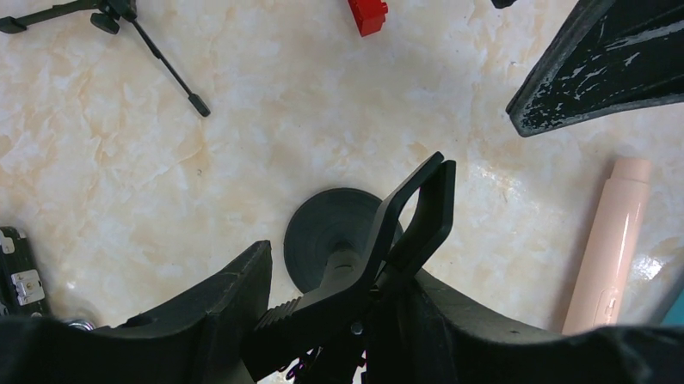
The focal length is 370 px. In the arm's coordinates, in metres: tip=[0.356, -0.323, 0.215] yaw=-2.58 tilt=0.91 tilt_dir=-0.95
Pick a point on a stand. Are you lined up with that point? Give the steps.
Stand: pixel (102, 19)
Spot straight below the gripper: (338, 236)
Error right in the image: about -0.203 m
Error up in the image: about 0.186 m
Image right, in the arm's axes = (cos(yaw), sin(yaw)) = (cos(-2.58), sin(-2.58)) = (-0.846, -0.533)
Image up, in the arm's axes = (-sin(yaw), cos(yaw)) = (0.533, -0.846)
Move = error right * image right + error up * image up = -0.203 * (-0.846, -0.533) + 0.186 * (0.533, -0.846) = (0.271, -0.049) m
Goal = tip + move = (0.356, -0.323) + (0.271, -0.049) = (0.627, -0.372) m
Distance to move = sqrt(0.271^2 + (-0.049)^2) = 0.275 m
Lined up (within 0.02 m)? 0.275 >= 0.02, so no
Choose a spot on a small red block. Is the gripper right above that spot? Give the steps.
Small red block: pixel (371, 25)
Spot straight below the gripper: (338, 236)
Error right in the image: about 0.027 m
Error up in the image: about 0.186 m
Image right, in the arm's axes = (cos(yaw), sin(yaw)) = (cos(-2.58), sin(-2.58)) = (-0.846, -0.533)
Image up, in the arm's axes = (-sin(yaw), cos(yaw)) = (0.533, -0.846)
Move = error right * image right + error up * image up = 0.027 * (-0.846, -0.533) + 0.186 * (0.533, -0.846) = (0.076, -0.172) m
Goal = tip + move = (0.356, -0.323) + (0.076, -0.172) = (0.432, -0.495) m
Distance to move = sqrt(0.076^2 + (-0.172)^2) = 0.188 m
Lined up (within 0.02 m)? 0.188 >= 0.02, so no
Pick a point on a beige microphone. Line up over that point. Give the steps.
Beige microphone: pixel (594, 311)
Spot straight below the gripper: (338, 236)
Error right in the image: about 0.213 m
Error up in the image: about -0.060 m
Image right, in the arm's axes = (cos(yaw), sin(yaw)) = (cos(-2.58), sin(-2.58)) = (-0.846, -0.533)
Image up, in the arm's axes = (-sin(yaw), cos(yaw)) = (0.533, -0.846)
Move = error right * image right + error up * image up = 0.213 * (-0.846, -0.533) + (-0.060) * (0.533, -0.846) = (-0.212, -0.063) m
Goal = tip + move = (0.356, -0.323) + (-0.212, -0.063) = (0.144, -0.386) m
Distance to move = sqrt((-0.212)^2 + (-0.063)^2) = 0.221 m
Already lined up (within 0.02 m)? 0.221 >= 0.02, so no
